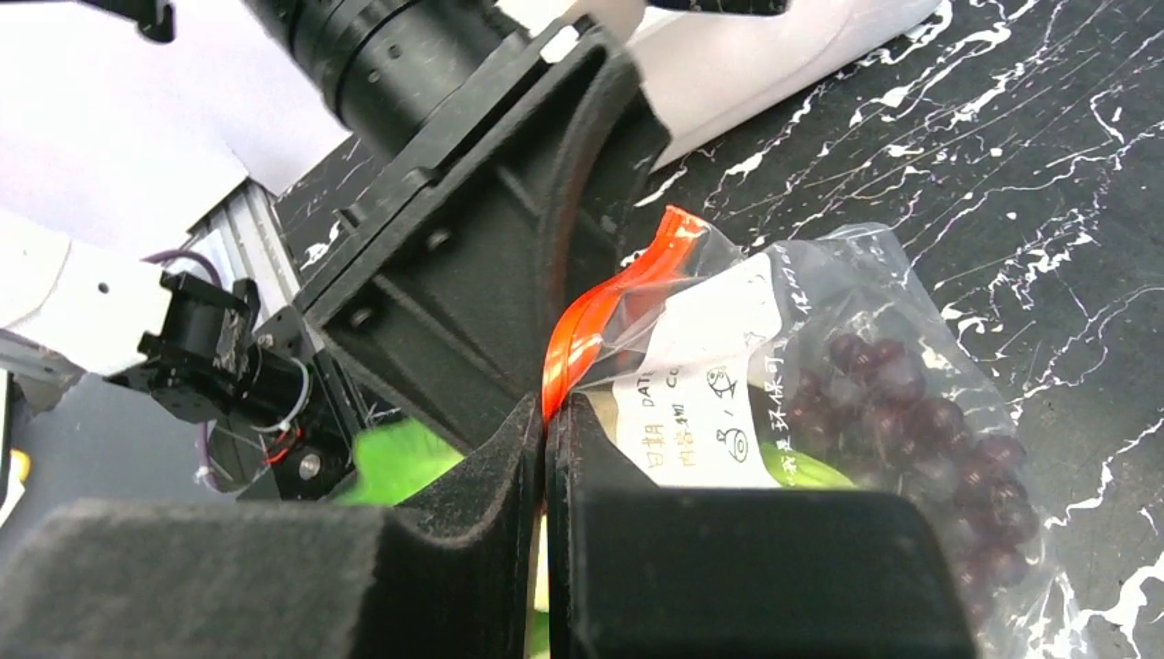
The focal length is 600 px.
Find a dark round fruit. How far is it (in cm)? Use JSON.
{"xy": [899, 378], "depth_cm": 30.0}
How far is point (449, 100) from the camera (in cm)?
15.1
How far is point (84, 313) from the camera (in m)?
0.34
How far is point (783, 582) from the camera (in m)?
0.03
